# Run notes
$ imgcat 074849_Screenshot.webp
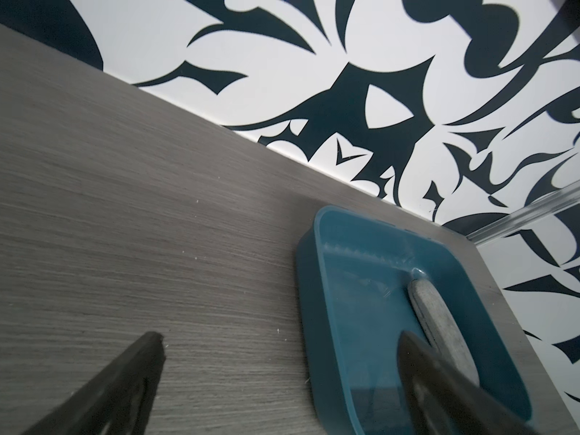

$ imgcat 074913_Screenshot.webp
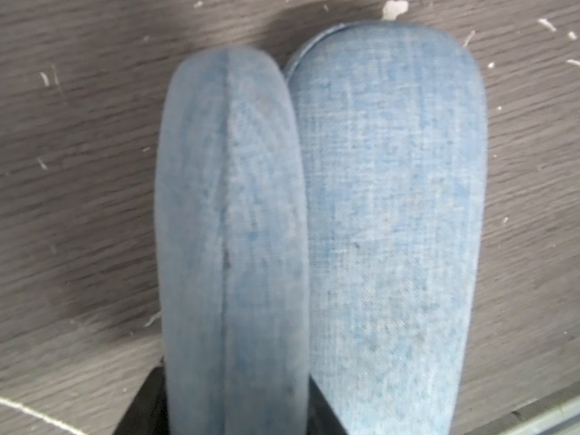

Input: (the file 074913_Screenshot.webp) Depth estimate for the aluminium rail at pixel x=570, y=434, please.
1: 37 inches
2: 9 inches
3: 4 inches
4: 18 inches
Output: 2
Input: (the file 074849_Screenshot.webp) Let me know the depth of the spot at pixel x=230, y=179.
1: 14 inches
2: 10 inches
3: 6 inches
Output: 1
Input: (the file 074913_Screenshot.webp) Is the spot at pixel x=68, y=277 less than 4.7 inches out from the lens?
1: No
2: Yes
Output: 2
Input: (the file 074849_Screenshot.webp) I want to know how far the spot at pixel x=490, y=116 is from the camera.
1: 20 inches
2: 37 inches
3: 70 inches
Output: 1
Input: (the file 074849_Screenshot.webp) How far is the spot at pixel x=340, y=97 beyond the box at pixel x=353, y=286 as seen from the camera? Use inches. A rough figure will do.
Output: 2 inches
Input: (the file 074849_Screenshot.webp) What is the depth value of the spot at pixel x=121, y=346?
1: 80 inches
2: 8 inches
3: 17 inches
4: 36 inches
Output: 2
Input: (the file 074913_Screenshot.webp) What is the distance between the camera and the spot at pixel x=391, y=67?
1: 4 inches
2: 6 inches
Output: 1
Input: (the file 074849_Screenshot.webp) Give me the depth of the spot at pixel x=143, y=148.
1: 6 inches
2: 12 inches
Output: 2
